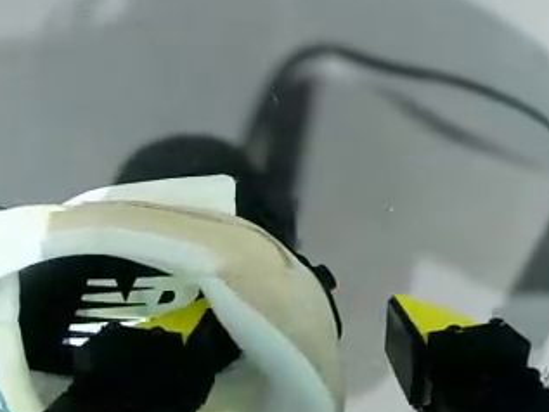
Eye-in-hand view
<question>If you stretched a string from pixel (x=329, y=212) straight to pixel (x=439, y=28), how long would it be?</question>
<answer>Approx. 0.139 m.</answer>
<question>Tell me the distance between the camera and pixel (x=439, y=28).</question>
<answer>Approx. 0.198 m.</answer>
<question>How much distance lies between pixel (x=497, y=315) and pixel (x=245, y=14), point to point?</question>
<answer>Approx. 0.272 m.</answer>
<question>pixel (x=245, y=14) vs pixel (x=359, y=244), which is further away</question>
<answer>Pixel (x=359, y=244).</answer>
<question>Need the farther of pixel (x=212, y=40) and pixel (x=329, y=212) from the camera.</question>
<answer>Pixel (x=329, y=212).</answer>
<question>Which one is closer to the lens, pixel (x=497, y=315) or pixel (x=335, y=11), in this image?</question>
<answer>Pixel (x=335, y=11).</answer>
<question>How long would a straight line from pixel (x=212, y=40) to pixel (x=359, y=244) be?</question>
<answer>Approx. 0.133 m.</answer>
